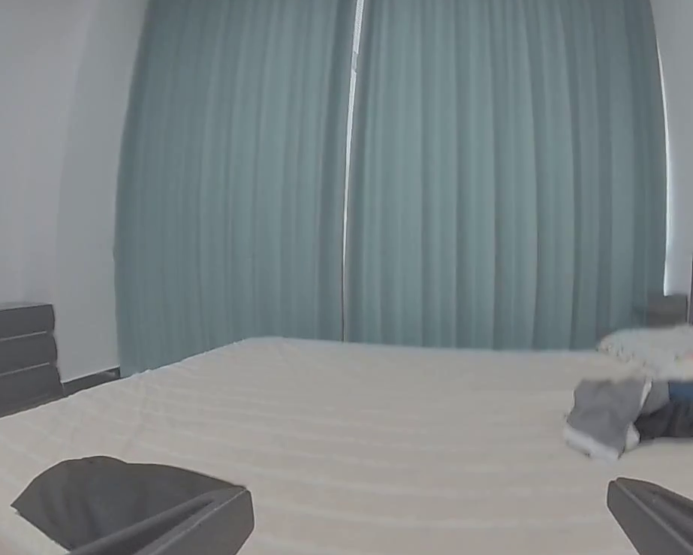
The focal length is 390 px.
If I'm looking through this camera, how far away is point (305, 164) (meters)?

2.12 m, roughly.

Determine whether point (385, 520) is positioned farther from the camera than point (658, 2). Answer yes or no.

No

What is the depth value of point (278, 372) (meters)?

Somewhere near 1.24 m.

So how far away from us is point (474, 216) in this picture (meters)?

Roughly 1.86 m from the viewpoint.

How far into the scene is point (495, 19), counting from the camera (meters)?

Depth: 1.80 m.

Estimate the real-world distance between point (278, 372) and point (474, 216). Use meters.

1.22 m

